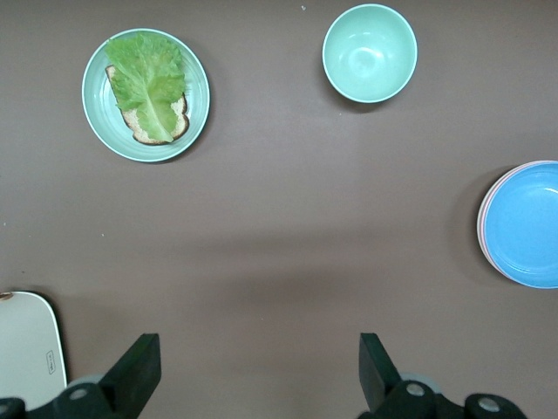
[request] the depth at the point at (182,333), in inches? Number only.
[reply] 23
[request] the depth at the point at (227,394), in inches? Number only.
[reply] 24
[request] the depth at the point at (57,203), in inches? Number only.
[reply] 22
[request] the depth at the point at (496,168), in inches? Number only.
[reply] 21
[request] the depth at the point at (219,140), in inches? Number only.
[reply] 22
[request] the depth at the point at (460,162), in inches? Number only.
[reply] 21
